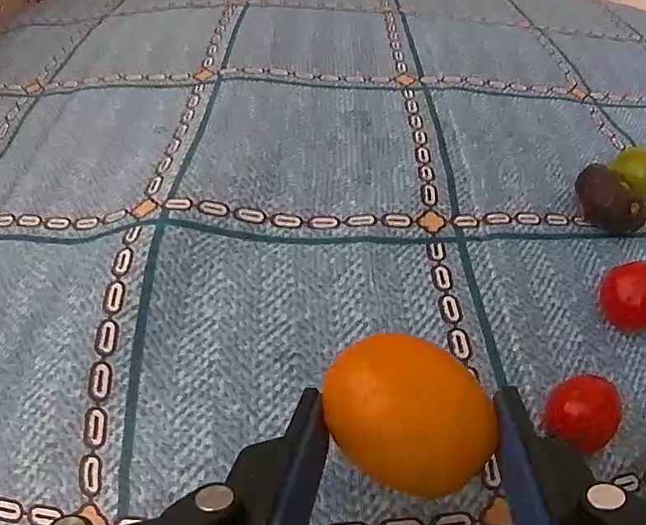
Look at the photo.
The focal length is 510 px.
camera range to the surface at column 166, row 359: 0.168 metres
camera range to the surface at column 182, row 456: 0.145 metres
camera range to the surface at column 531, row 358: 0.172 metres
